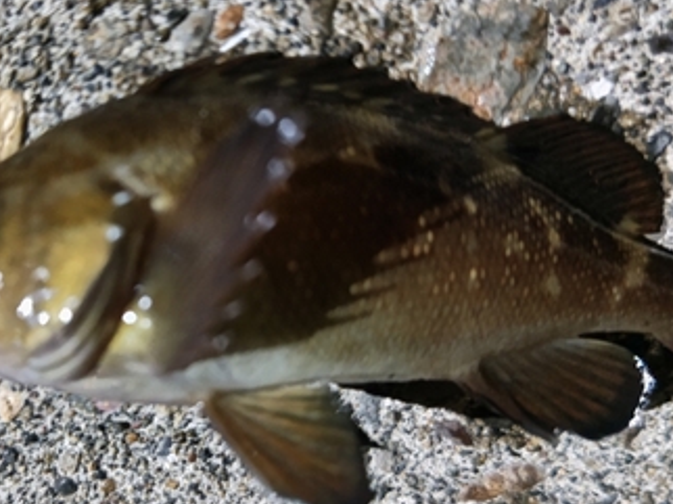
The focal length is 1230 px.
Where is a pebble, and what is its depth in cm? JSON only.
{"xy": [490, 59], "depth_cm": 20.0}
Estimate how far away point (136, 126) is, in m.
0.167
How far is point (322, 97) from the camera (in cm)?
17.6
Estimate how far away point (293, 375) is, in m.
0.175
